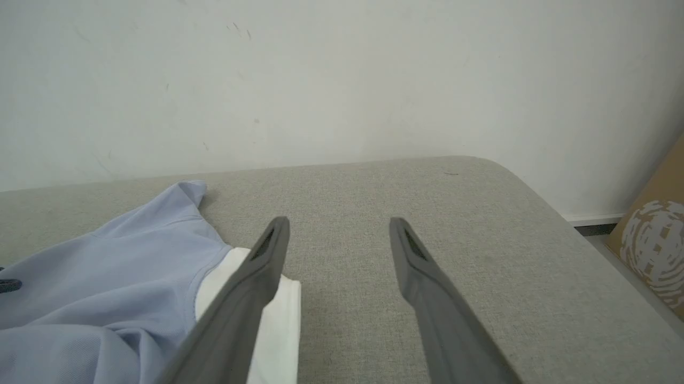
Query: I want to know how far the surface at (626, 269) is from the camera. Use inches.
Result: Maybe 25.1 in.
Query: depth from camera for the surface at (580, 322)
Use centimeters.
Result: 20.7 cm or so.
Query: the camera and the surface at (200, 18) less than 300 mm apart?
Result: No.
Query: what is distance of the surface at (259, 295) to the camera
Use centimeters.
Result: It's roughly 8.1 cm from the lens.
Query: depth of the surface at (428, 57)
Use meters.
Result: Somewhere near 0.464 m.
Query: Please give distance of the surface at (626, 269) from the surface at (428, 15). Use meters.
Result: About 0.782 m.
